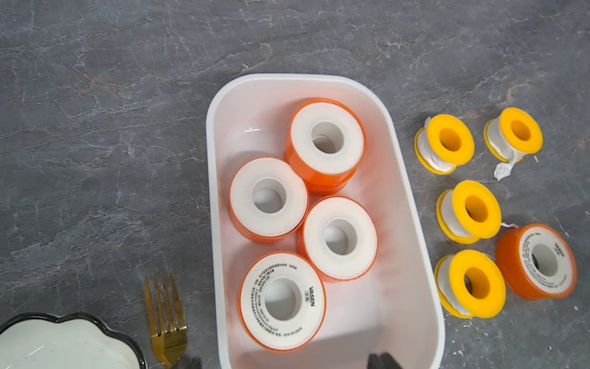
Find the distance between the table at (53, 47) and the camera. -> roughly 12.0 in
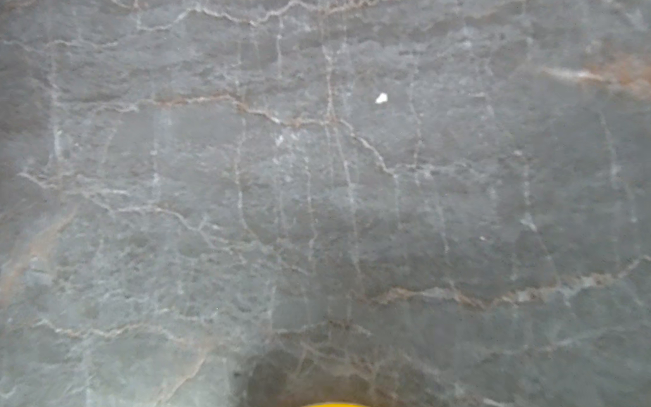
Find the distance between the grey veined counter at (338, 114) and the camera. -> roughly 4.4 in
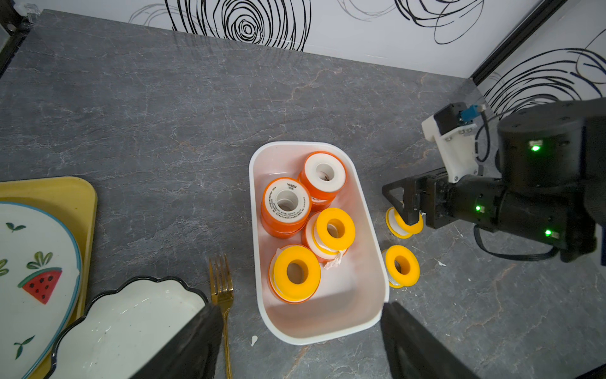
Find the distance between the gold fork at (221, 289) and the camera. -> roughly 10.8 in
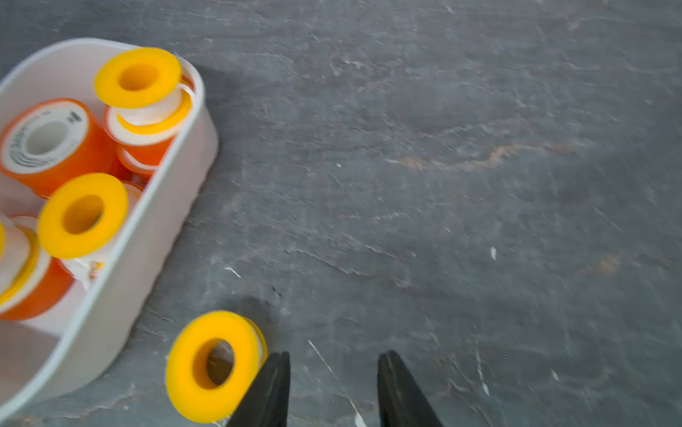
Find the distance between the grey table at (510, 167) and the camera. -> roughly 10.3 in
